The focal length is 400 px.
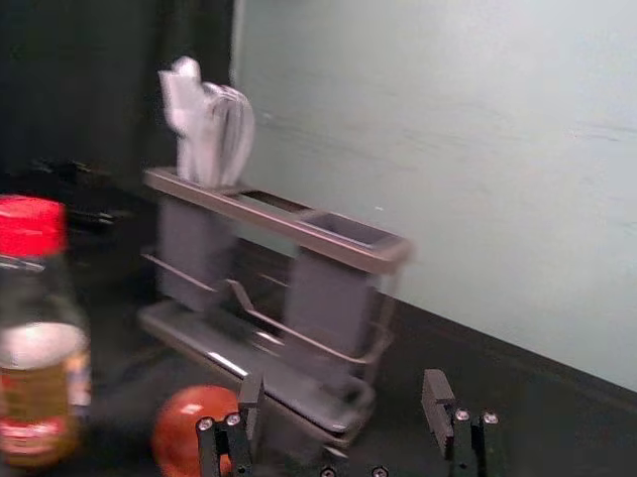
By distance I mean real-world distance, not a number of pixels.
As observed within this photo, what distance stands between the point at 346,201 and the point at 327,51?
0.318 m

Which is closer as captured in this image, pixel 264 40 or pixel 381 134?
pixel 381 134

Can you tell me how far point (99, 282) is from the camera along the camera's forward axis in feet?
1.520

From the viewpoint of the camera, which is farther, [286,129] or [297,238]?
[286,129]

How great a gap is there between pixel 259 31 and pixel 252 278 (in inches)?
24.76

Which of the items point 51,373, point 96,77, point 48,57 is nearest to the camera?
point 51,373

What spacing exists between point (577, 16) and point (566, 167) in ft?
0.776

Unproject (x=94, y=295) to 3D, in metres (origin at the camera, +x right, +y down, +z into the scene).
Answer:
(-0.248, 0.064, 0.435)

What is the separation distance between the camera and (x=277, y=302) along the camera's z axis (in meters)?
0.508

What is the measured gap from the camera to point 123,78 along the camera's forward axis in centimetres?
80.9

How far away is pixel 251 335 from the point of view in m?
0.402

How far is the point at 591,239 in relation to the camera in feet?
2.254

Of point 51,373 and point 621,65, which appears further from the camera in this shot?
point 621,65

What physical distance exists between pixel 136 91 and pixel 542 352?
98.2 centimetres

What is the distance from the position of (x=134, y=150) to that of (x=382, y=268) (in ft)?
2.640

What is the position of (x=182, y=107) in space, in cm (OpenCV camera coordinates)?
(-11.3, -10.9, 32.8)

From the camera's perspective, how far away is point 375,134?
82.5 cm

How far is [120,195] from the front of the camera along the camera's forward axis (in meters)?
0.767

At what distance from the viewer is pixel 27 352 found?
210mm

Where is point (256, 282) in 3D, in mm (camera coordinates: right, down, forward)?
(-84, 61, 544)

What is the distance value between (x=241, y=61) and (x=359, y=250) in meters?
0.826

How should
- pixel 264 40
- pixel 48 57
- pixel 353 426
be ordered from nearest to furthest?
pixel 353 426 → pixel 48 57 → pixel 264 40

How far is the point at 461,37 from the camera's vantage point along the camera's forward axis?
2.324ft
